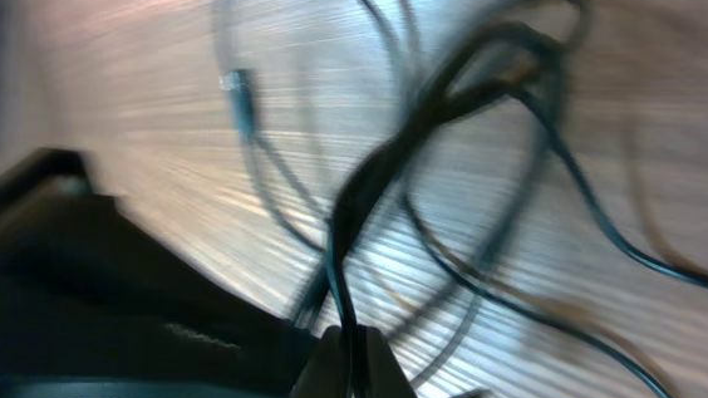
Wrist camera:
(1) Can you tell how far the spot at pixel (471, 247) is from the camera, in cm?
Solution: 18.5 cm, roughly.
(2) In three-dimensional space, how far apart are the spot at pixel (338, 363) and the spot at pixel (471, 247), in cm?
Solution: roughly 12.5 cm
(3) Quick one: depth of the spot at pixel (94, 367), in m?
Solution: Somewhere near 0.080 m.
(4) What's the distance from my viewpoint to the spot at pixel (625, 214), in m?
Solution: 0.138 m.
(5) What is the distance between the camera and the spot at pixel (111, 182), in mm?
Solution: Around 535 mm.
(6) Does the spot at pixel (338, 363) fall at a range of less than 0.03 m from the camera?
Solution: no
